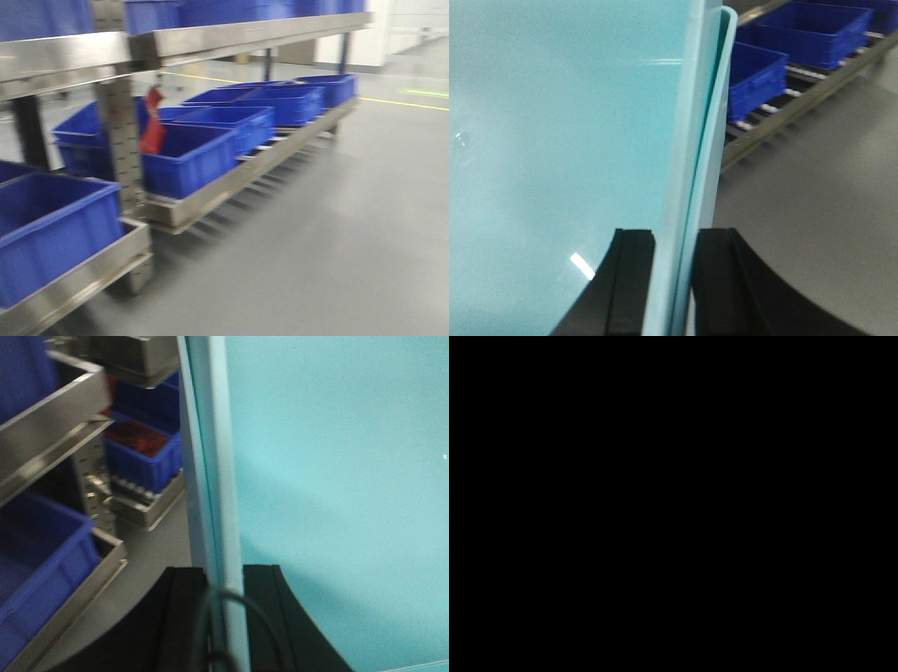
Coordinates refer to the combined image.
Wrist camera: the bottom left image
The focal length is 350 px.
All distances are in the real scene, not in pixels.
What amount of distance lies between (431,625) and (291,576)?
0.123 meters

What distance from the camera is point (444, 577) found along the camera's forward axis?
0.672ft

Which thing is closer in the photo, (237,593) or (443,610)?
(237,593)

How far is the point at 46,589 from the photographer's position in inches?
31.87

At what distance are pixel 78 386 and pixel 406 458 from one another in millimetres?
495

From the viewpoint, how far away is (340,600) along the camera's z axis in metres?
0.136

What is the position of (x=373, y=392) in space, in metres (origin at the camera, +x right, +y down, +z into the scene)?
(0.097, -0.059, 0.215)

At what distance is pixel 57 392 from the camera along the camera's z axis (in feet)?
1.729

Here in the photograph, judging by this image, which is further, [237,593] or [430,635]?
[430,635]

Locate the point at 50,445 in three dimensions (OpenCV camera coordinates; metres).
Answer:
(-0.263, -0.069, 0.552)

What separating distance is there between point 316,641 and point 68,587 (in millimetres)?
939

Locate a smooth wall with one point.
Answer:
(336, 476)

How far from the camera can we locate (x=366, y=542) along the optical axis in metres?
0.200

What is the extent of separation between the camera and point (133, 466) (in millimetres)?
1088

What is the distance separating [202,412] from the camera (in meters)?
0.127

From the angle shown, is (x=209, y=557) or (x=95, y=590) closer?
(x=209, y=557)

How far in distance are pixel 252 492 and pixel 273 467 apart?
2.4 cm

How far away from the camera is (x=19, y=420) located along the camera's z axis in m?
0.474
